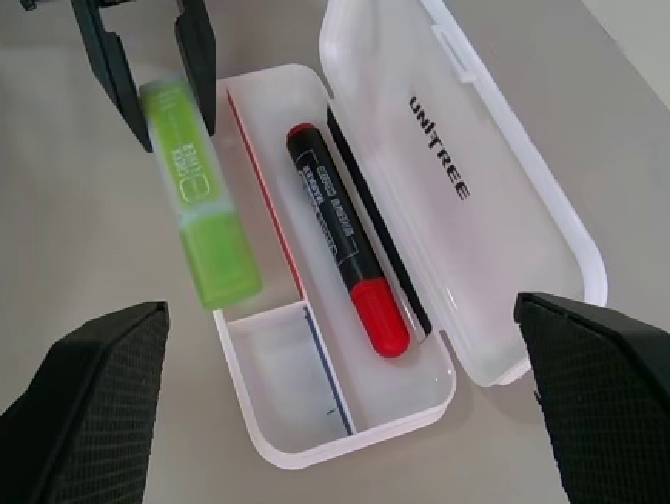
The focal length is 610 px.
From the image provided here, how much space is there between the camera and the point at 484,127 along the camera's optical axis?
21.2 cm

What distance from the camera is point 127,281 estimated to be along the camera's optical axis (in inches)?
10.94

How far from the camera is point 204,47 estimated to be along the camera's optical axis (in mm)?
265

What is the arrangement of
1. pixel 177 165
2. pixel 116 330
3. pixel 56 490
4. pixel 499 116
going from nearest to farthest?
1. pixel 56 490
2. pixel 116 330
3. pixel 499 116
4. pixel 177 165

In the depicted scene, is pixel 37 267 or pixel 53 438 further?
pixel 37 267

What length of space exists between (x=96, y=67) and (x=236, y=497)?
18.9 centimetres

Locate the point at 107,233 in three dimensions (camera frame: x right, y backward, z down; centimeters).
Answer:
(-11.1, -29.0, -0.9)

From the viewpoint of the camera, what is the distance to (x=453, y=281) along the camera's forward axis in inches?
10.17

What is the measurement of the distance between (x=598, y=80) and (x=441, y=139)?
0.602ft

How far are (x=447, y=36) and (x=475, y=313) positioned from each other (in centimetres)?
10.6

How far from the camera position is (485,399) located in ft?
0.869

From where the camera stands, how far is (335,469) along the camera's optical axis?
0.803 ft

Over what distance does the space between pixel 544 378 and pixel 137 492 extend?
2.50 inches

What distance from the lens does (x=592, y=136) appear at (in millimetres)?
353

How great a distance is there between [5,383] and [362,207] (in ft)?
0.587

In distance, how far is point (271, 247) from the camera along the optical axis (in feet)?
0.935

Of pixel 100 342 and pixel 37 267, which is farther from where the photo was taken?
pixel 37 267

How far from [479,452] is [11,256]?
229mm

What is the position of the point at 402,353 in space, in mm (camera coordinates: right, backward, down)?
(28, -259, 43)

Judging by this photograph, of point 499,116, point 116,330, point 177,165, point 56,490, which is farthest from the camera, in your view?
point 177,165

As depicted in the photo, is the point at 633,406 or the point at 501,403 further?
the point at 501,403

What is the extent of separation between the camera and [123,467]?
7.5cm

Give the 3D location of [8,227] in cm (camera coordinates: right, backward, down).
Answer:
(-15.9, -28.6, -1.2)
